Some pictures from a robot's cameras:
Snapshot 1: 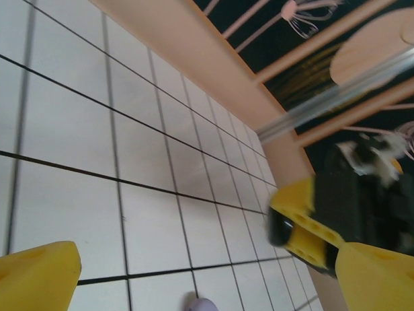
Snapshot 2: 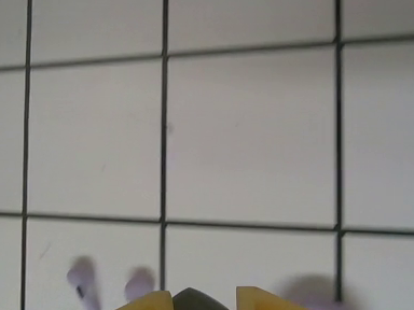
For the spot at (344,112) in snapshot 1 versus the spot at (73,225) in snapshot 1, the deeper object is the spot at (344,112) in snapshot 1.
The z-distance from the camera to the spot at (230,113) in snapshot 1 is 0.75 m.
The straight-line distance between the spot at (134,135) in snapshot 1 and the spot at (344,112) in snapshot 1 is 0.72 m.
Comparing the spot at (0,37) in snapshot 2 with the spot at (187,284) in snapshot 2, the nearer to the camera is the spot at (187,284) in snapshot 2.
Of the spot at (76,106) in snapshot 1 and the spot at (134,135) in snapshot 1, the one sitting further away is the spot at (134,135) in snapshot 1.
